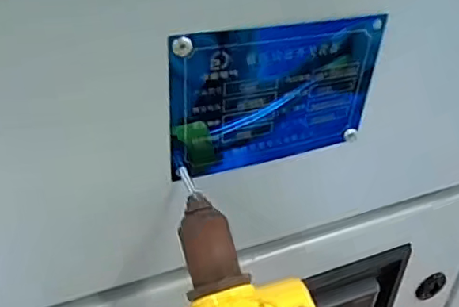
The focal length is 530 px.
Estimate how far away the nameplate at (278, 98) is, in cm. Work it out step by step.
Edge pixels: (169, 106), (369, 85)
Real size ~ 9.0 cm
Apparent size = sqrt((369 - 169)**2 + (106 - 85)**2) = 201 px
Distance = focal length * real size / apparent size = 530 * 9.0 / 201 = 23.7 cm
